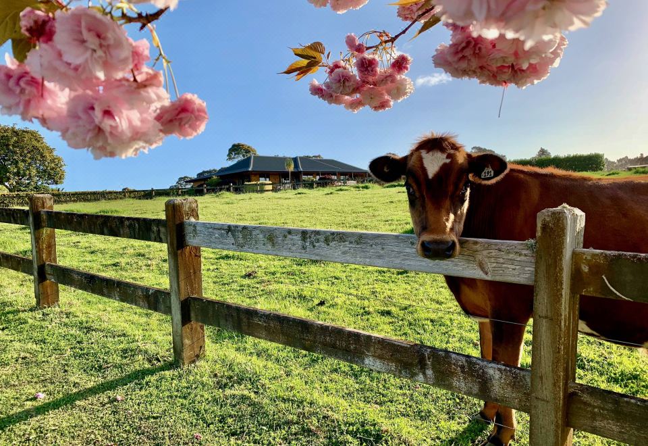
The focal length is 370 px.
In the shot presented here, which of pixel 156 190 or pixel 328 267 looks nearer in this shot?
pixel 328 267

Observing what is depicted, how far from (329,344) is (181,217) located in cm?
185

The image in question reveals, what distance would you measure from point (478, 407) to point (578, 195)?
1.72 m

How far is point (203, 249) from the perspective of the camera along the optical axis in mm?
8617

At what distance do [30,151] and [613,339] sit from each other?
152ft

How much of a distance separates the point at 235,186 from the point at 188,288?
1343 inches

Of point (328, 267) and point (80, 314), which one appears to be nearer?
point (80, 314)

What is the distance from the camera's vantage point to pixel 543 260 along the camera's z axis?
168cm

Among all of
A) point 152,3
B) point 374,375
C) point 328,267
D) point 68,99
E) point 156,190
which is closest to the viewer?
point 152,3

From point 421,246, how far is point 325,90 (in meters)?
1.05

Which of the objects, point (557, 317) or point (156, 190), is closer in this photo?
point (557, 317)

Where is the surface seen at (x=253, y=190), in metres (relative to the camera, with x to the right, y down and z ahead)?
(-6.90, -3.14, 35.94)

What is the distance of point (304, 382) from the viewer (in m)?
3.13

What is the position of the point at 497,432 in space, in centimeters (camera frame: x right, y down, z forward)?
(115, 139, 244)

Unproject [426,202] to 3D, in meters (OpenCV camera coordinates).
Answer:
(0.63, -0.13, 2.25)

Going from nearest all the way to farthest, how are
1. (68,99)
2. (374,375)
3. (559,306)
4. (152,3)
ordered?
(152,3) → (68,99) → (559,306) → (374,375)

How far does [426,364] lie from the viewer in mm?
2078

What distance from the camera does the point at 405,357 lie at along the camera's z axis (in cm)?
215

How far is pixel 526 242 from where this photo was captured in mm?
1790

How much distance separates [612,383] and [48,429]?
4447mm

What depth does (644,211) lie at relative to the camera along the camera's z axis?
237 centimetres

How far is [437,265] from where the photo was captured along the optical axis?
211 cm

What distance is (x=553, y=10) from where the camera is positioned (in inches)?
23.8
